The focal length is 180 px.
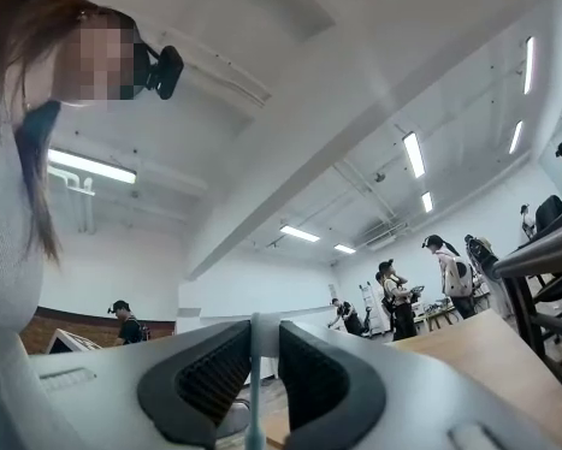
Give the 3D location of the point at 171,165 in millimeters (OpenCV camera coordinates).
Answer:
(-1410, -790, 2073)

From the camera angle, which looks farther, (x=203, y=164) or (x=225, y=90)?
(x=203, y=164)

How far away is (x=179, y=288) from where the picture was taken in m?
2.331

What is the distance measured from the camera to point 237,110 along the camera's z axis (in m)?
1.769

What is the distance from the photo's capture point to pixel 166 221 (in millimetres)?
2640

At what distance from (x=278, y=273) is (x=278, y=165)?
288.4 cm

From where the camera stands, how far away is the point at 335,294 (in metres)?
4.791

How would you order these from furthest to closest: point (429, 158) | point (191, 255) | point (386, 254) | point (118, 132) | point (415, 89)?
point (386, 254)
point (429, 158)
point (191, 255)
point (118, 132)
point (415, 89)

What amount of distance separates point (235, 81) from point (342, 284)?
5.219 meters

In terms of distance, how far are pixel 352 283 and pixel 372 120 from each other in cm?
469.7

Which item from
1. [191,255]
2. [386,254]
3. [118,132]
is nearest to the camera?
[118,132]

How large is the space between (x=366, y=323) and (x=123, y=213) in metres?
5.237

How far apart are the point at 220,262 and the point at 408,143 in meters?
3.391

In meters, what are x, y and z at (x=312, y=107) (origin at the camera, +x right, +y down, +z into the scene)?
(0.240, -0.881, 1.231)

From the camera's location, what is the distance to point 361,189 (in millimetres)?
3371

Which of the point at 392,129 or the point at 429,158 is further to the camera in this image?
the point at 429,158

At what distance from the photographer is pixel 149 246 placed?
95.35 inches

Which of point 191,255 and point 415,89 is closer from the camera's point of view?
point 415,89

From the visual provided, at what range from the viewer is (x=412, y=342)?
2.880 feet

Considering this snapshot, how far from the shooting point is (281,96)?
154.8 centimetres

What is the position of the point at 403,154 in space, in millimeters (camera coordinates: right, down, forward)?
(2246, -1299, 2889)

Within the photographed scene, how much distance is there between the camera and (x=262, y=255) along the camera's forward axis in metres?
3.804

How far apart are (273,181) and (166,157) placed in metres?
1.564
